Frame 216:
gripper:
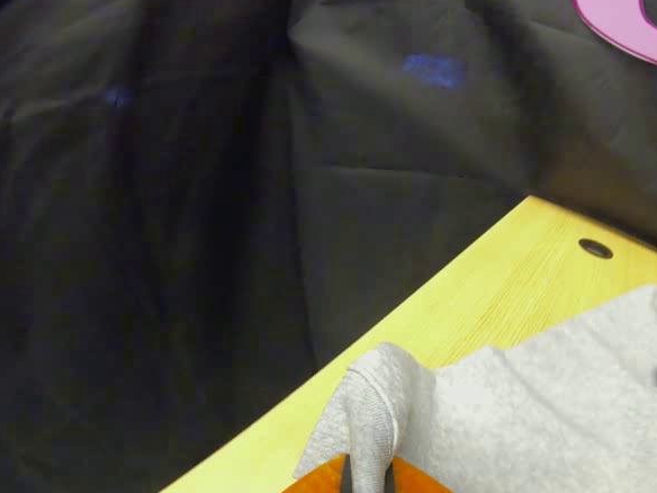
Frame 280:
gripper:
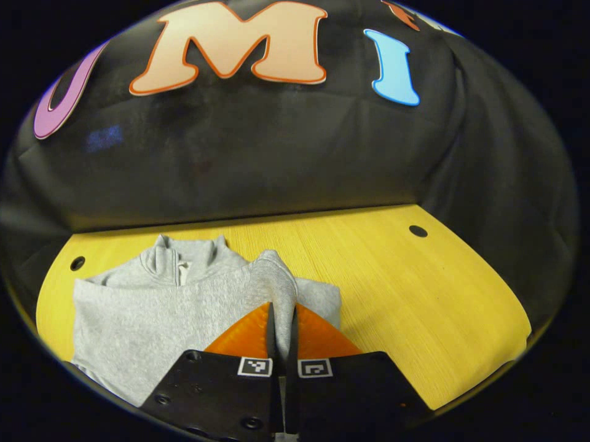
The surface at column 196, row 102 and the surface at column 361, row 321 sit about 46.6cm from each other.
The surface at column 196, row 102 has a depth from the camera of 24.8cm.
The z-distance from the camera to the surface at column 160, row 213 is 33.8cm.
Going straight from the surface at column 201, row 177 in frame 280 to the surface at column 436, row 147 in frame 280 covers 60.8cm.
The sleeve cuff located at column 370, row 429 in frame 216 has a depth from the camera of 12.4cm.
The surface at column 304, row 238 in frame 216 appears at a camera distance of 71.0cm.
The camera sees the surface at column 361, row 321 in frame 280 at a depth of 22.4cm.
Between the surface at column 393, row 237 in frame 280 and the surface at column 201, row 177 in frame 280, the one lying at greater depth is the surface at column 393, row 237 in frame 280.
